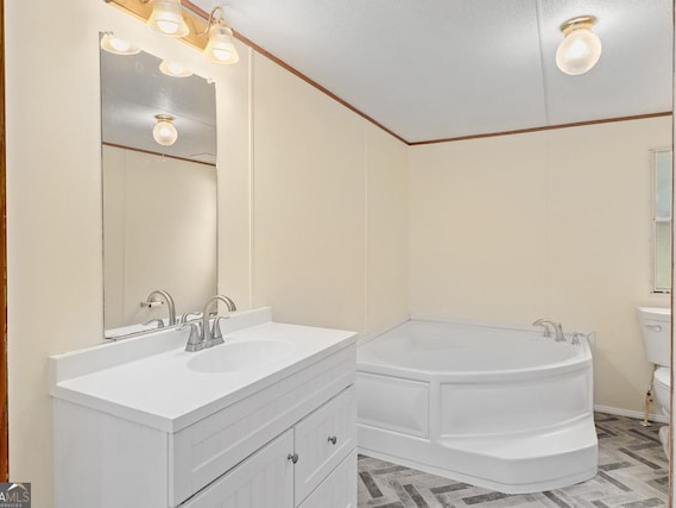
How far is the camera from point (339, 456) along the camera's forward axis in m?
1.65

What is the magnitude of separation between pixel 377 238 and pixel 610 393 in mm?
2168

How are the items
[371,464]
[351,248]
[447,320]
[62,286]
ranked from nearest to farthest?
1. [62,286]
2. [371,464]
3. [351,248]
4. [447,320]

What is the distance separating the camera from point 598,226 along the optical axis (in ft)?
10.6

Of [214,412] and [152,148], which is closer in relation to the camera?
[214,412]

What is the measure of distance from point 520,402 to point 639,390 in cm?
135

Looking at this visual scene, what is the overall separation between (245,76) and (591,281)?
294cm

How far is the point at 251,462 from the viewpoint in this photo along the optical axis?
1199mm

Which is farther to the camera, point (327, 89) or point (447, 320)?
point (447, 320)

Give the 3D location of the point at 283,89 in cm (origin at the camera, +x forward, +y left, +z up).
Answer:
(224, 30, 89)

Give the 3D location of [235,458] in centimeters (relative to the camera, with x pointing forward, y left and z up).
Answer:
(115, 28, -57)

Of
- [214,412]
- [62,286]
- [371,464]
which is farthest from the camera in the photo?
[371,464]

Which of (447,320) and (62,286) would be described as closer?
(62,286)

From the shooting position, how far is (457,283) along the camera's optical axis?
3750 mm

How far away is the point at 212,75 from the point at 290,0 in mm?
455

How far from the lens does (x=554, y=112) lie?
119 inches

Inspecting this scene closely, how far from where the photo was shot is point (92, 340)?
135cm

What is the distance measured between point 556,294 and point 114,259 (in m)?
3.23

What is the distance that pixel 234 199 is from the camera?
1.94 metres

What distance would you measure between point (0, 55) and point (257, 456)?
45.7 inches

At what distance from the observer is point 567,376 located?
2.59 meters

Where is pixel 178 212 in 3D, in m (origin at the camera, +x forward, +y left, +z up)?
(1.68, 0.65, 0.17)

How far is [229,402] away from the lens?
112 centimetres
